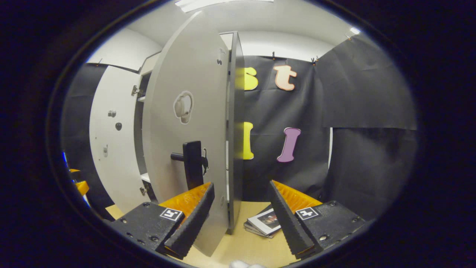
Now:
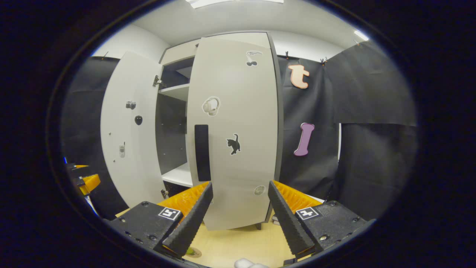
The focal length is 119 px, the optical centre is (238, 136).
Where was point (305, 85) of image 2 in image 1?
[291, 86]
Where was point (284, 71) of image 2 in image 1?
[269, 73]
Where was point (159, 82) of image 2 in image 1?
[137, 91]
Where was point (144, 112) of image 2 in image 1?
[123, 119]
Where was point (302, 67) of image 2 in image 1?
[289, 68]
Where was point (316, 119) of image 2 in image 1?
[303, 123]
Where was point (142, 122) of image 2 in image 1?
[122, 128]
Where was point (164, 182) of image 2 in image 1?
[143, 181]
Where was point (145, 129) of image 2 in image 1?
[124, 134]
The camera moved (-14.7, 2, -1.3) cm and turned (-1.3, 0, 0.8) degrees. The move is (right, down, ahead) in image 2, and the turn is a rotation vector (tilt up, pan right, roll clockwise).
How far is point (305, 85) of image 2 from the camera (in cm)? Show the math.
Same point in image 1: (291, 86)
Lens distortion: too large to triangulate
Depth ~ 78.2 cm
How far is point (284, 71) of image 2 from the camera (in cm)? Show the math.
Same point in image 1: (269, 73)
Lens distortion: too large to triangulate
Depth ~ 79.4 cm
